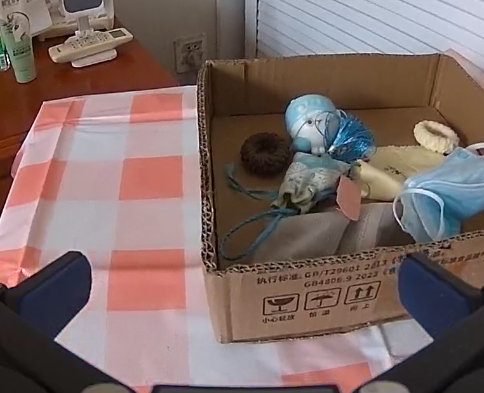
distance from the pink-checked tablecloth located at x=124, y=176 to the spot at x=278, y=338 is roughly 206mm
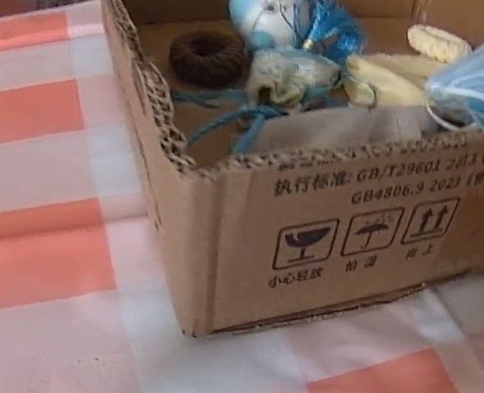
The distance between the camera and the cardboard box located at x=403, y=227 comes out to 181mm.
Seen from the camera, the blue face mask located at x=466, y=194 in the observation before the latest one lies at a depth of 293mm.
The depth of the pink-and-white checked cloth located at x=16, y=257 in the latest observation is 214mm.
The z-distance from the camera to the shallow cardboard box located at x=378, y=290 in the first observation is 268mm.
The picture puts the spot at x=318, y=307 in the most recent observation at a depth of 199mm.
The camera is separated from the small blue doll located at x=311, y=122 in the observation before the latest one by 388mm.
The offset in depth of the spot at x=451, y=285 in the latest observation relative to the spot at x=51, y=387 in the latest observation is 51mm.
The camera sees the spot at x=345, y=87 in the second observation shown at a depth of 294mm.
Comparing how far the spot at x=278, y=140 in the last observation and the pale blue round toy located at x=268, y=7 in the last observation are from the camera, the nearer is the spot at x=278, y=140 in the last observation.
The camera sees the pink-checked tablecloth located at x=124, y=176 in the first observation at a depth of 413mm.
